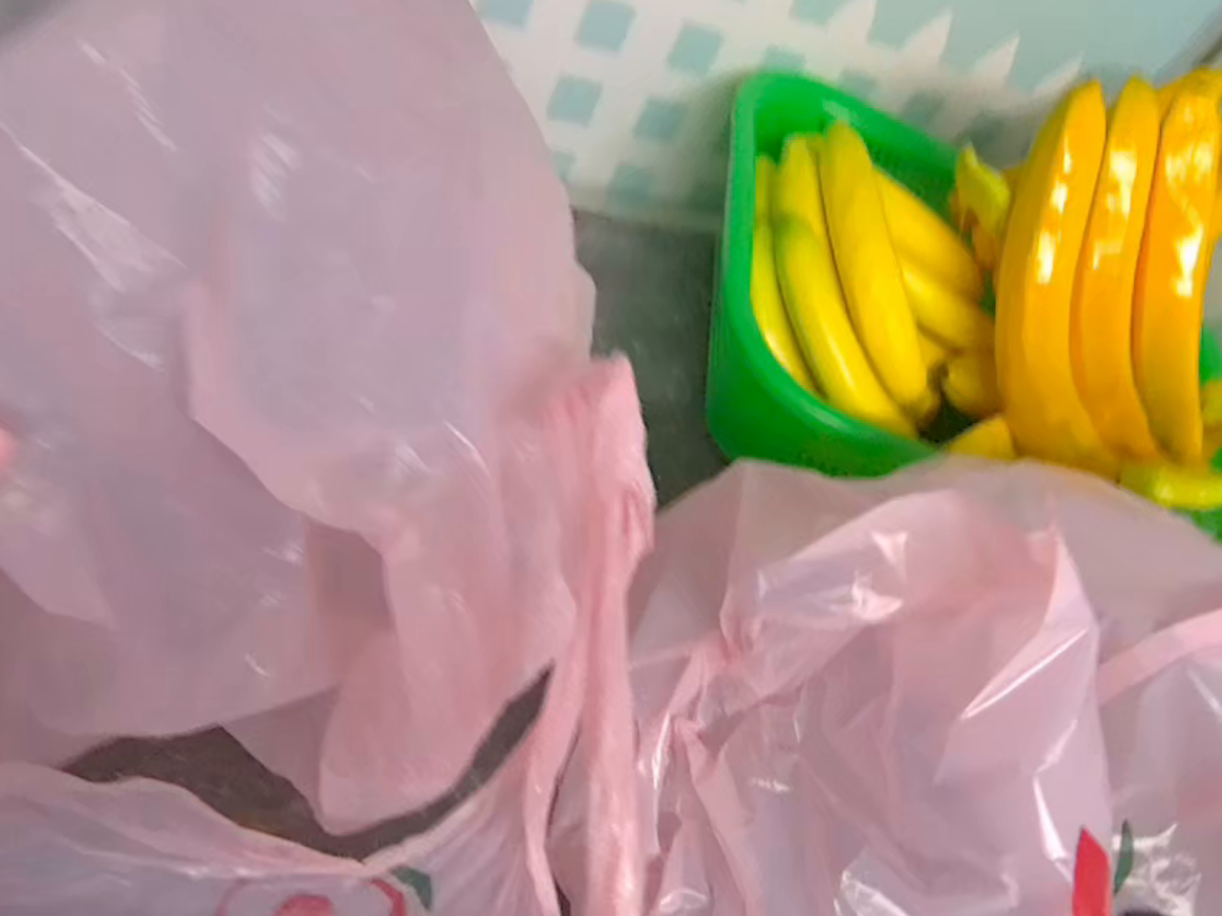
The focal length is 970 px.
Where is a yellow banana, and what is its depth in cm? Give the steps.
Pixel: (1102, 322)
Edges: (1113, 450), (1118, 94)
Span in pixels = √((1118 - 1113)² + (450 - 94)²) = 356 px
Real span ≈ 18.3 cm
Distance from the camera = focal length × real span / span in pixels = 970 × 18.3 / 356 = 49.9 cm
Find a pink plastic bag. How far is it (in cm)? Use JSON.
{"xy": [1111, 719], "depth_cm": 30.4}
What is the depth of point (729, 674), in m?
0.337
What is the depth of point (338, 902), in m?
0.275
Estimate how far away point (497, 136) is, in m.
0.268
